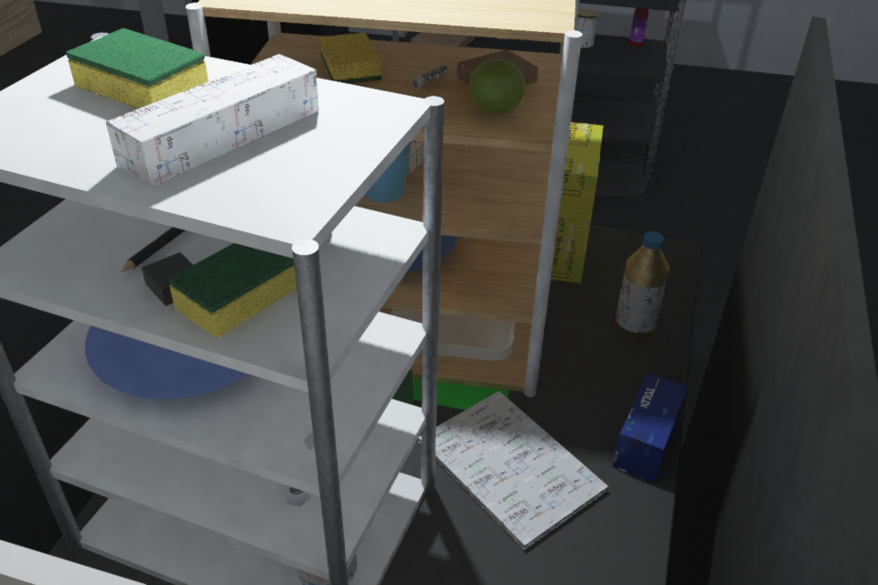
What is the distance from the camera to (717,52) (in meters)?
3.80

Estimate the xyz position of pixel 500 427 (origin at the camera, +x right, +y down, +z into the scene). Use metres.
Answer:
(0.089, 0.195, 1.228)

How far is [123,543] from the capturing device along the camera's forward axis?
106.4 cm

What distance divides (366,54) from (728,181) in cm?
223.9

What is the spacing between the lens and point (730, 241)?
2.78 metres

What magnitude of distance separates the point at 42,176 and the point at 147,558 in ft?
1.84

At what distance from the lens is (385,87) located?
3.748ft

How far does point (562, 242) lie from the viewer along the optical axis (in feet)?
4.80

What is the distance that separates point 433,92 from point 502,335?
432mm

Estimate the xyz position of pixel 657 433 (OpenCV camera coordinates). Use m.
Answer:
(0.295, 0.191, 1.145)

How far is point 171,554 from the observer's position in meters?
1.05

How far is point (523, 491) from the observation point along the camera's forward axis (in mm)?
1140

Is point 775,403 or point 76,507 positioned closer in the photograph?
point 775,403

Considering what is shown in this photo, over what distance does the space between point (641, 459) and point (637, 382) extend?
19.1cm

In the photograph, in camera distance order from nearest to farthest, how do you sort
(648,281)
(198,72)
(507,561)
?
(198,72)
(507,561)
(648,281)

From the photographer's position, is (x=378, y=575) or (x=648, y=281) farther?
(x=648, y=281)

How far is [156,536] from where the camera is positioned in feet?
3.52
